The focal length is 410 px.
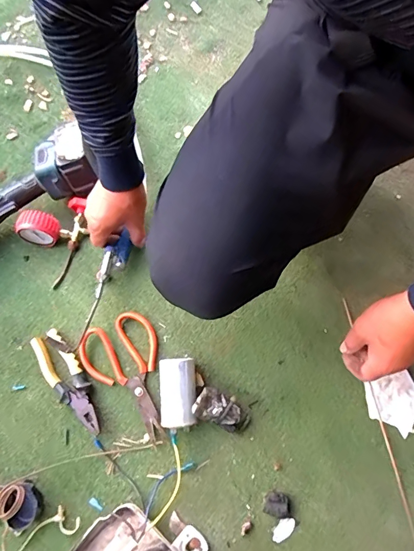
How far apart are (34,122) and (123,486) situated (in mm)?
674

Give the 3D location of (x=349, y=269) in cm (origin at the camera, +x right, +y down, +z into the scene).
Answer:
(24.1, -1.1, 68.2)

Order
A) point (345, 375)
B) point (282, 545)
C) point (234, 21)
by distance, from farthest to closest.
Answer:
point (234, 21) → point (345, 375) → point (282, 545)

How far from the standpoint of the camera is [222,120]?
1.338 feet

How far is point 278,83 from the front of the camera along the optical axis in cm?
39.8

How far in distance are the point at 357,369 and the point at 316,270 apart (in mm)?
189

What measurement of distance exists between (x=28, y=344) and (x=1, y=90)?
511 millimetres

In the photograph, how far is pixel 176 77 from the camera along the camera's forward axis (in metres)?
0.822

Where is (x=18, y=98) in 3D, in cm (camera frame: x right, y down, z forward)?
(-37.0, -34.8, 79.3)

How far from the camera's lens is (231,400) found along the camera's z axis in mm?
573

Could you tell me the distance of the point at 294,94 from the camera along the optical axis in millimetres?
396

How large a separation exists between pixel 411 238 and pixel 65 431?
0.648 m

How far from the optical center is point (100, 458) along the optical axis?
0.596 meters

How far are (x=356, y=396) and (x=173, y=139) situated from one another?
55.3 centimetres

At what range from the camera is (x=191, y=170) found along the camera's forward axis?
408mm

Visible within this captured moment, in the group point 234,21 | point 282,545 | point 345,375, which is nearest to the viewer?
point 282,545

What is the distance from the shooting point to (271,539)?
0.559 metres

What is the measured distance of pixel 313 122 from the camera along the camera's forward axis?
1.278 ft

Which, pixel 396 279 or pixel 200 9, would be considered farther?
pixel 200 9

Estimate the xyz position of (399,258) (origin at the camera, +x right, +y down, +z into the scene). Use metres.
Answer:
(0.329, -0.028, 0.692)

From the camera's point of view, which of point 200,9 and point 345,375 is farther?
point 200,9

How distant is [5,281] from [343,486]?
611 millimetres

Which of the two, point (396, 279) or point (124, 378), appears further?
point (396, 279)
